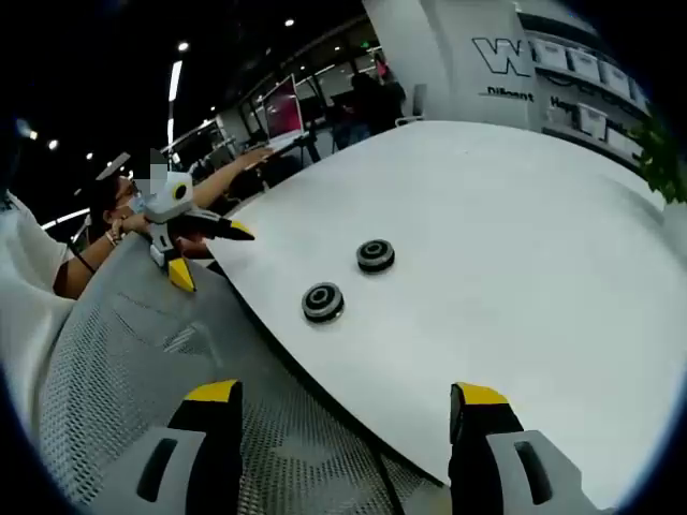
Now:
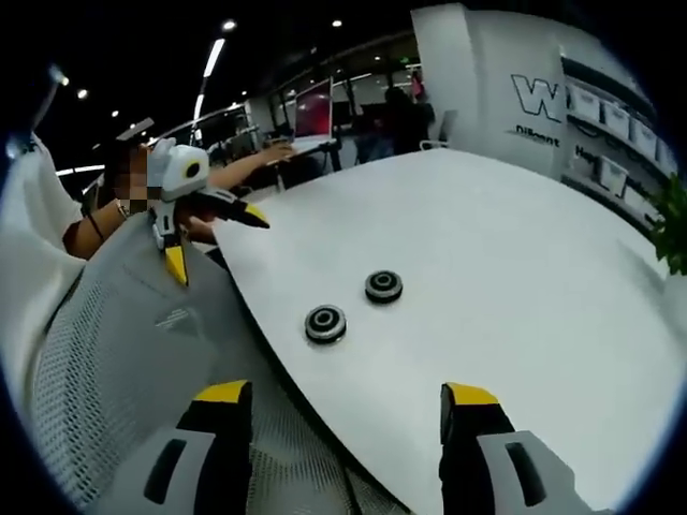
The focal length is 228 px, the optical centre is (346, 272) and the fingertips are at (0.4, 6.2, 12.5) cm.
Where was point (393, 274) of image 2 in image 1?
[383, 241]
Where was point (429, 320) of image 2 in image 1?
[427, 280]
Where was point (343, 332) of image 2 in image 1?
[340, 306]
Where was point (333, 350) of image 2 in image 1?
[332, 327]
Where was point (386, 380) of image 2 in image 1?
[392, 348]
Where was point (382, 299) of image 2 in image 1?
[375, 268]
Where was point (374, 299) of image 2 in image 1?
[366, 269]
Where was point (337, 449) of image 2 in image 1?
[362, 432]
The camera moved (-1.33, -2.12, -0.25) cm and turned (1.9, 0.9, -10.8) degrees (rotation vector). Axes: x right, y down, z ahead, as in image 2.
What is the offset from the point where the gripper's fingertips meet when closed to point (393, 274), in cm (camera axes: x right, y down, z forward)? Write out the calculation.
In image 1: (383, 241)
Lens distortion: small
With the camera's turn undone = (383, 241) rotated by (-1.9, -0.9, 10.8) degrees = (384, 256)
Shift in y = 256 - 274 = -18 px
Pixels from centre = 256 - 272 = -16 px
Depth = (focal length * move down - pixels from centre * move ahead) / shift = (228 * (-2.12) - (-16) * (-0.25)) / (-18) = (-483.36 - 4) / (-18) = -487.36 / (-18) = 27.1 cm
Right of the camera = (x - centre x) * depth / focal length = (393 - 346) * 27.1 / 228 = 5.6 cm
Down from the camera = (y - centre y) * depth / focal length = (274 - 272) * 27.1 / 228 = 0.2 cm
Offset = (right, down, depth) - fingertips = (5.6, 0.2, 27.1) - (0.4, 6.2, 12.5) = (5.2, -6.0, 14.6) cm
Is that point where the fingertips would close? no
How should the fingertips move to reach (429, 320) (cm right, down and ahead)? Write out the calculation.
In image 1: (427, 280)
Lens distortion: too large to triangulate
Depth by eye ≈ 23.0 cm
Right of the camera ≈ 9.0 cm
Down from the camera ≈ 5.2 cm
Offset = (right, down, depth) - fingertips = (9.0, 5.2, 23.0) - (0.4, 6.2, 12.5) = (8.6, -1.0, 10.5) cm
Is that point where the fingertips would close? no
